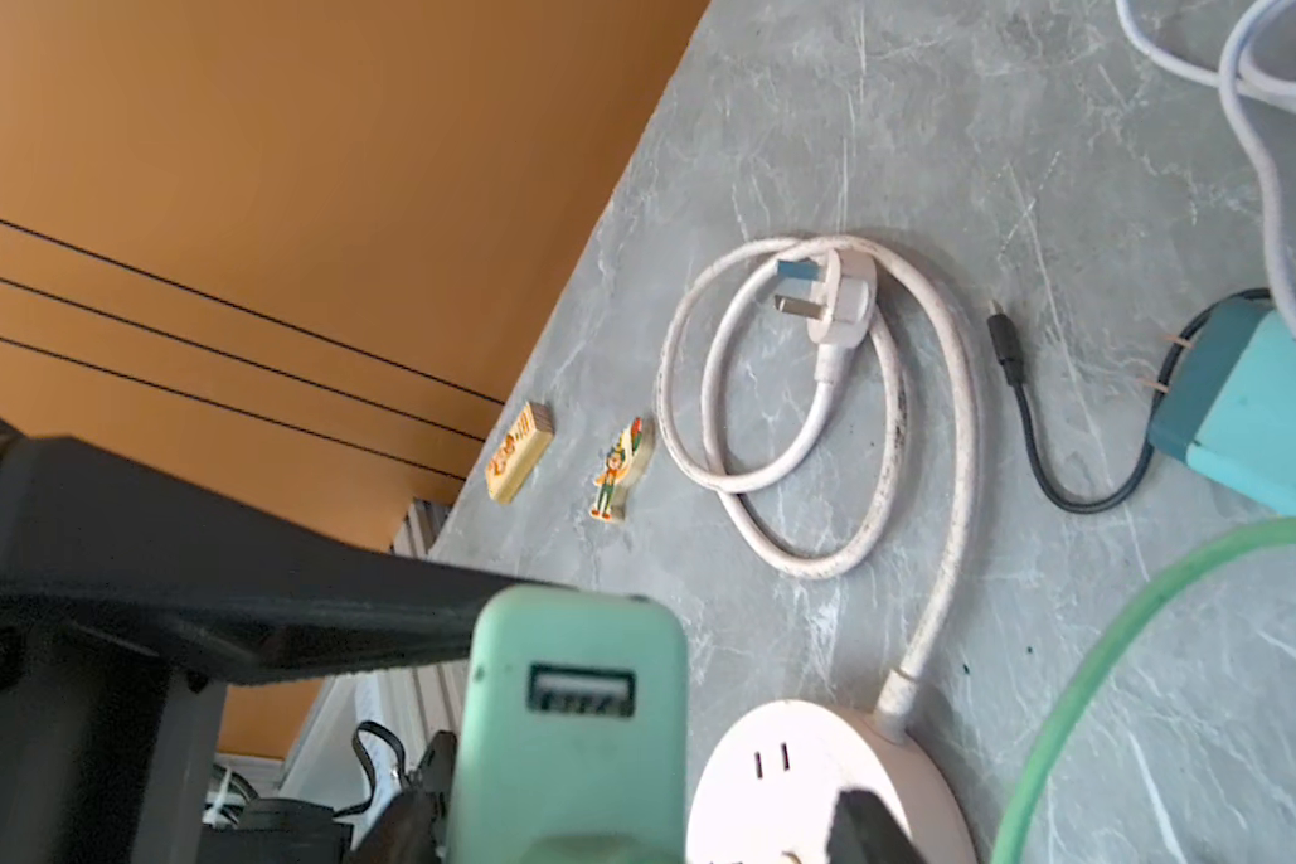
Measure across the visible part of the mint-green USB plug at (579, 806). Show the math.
Actual size ≈ 2.5 cm
Edge pixels: (453, 801), (684, 811)
Size in pixels = √((684 − 453)² + (811 − 801)²) = 231 px
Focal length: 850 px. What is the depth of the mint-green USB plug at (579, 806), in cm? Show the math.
Depth = focal length × actual size / size in pixels = 850 × 2.5 / 231 = 9.2 cm
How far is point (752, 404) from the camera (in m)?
0.396
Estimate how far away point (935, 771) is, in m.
0.261
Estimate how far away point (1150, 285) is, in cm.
26.0
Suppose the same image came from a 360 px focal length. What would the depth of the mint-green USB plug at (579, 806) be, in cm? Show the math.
Depth = focal length × actual size / size in pixels = 360 × 2.5 / 231 = 3.9 cm
